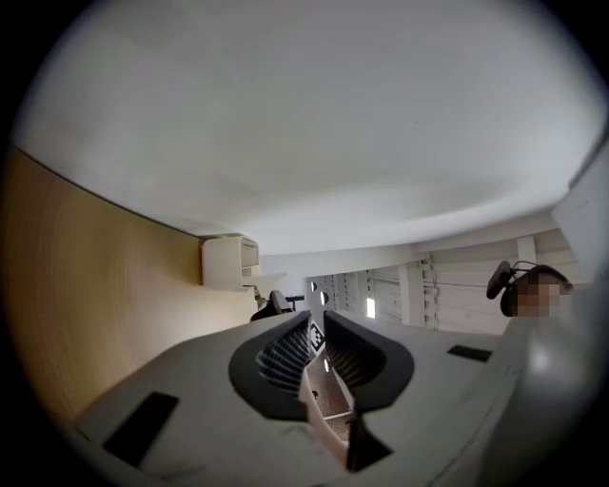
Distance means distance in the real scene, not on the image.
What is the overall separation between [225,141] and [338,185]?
0.118 metres

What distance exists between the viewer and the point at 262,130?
2.92 inches

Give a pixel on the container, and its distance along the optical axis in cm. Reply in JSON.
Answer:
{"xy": [228, 263], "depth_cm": 32.3}

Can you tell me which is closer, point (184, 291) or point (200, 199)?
point (200, 199)

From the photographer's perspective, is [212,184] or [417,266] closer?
[212,184]

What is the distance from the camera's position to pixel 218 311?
1.253 ft

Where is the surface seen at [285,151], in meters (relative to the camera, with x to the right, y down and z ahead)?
(-0.019, -0.066, 0.096)

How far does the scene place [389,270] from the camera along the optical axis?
2.493 metres

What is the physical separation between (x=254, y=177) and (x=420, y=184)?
19.3cm

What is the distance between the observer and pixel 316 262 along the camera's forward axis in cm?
139.5

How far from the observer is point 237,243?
1.100ft

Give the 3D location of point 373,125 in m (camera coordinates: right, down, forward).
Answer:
(0.040, -0.074, 0.074)

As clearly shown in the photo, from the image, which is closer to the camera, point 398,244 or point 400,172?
point 400,172

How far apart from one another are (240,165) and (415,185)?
196mm

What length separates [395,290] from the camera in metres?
2.329

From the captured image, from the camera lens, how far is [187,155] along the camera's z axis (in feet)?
0.253

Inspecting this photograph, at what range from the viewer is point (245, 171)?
112 mm

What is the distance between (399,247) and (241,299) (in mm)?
1621
